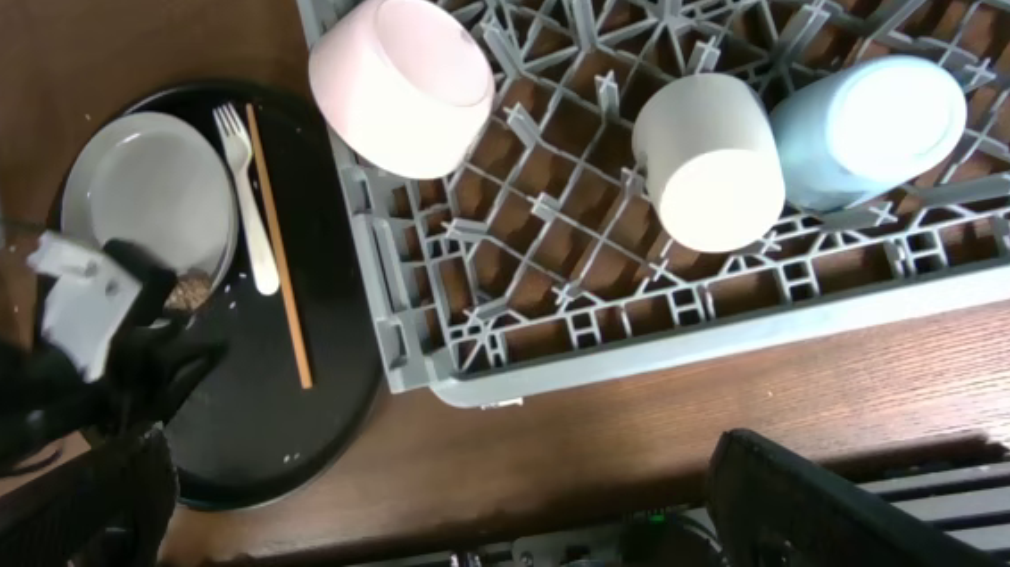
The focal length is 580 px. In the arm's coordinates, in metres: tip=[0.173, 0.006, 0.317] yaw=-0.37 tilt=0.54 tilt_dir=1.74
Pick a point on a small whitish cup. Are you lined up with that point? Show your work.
Small whitish cup: at (703, 136)
Where the gripper would land: (579, 311)
Error right in the picture: about 0.066 m
Error up in the picture: about 0.094 m
Picture right, in the arm's axes = (cos(yaw), sin(yaw)) = (cos(-0.37), sin(-0.37)) = (0.932, -0.362)
Picture up, in the arm's axes = (-sin(yaw), cos(yaw)) = (0.362, 0.932)
Move = error right * picture right + error up * picture up = 0.066 * (0.932, -0.362) + 0.094 * (0.362, 0.932) = (0.096, 0.064) m
Goal = tip + move = (0.173, 0.006) + (0.096, 0.064) = (0.269, 0.070) m
Length of the move = sqrt(0.096^2 + 0.064^2) = 0.115 m
Lined up (within 0.02 m)? 0.115 >= 0.02, so no
